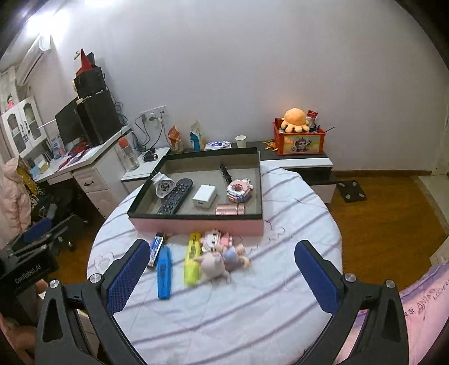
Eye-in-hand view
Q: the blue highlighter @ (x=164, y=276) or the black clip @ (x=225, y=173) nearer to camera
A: blue highlighter
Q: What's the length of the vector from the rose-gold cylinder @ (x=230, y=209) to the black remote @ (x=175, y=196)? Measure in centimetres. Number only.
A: 16.0
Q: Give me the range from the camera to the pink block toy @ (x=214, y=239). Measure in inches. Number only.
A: 11.6
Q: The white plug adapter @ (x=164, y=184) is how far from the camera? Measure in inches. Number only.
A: 16.3
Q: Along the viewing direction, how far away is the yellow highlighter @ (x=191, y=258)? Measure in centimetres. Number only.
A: 28.2
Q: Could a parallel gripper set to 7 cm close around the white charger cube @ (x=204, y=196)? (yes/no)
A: yes
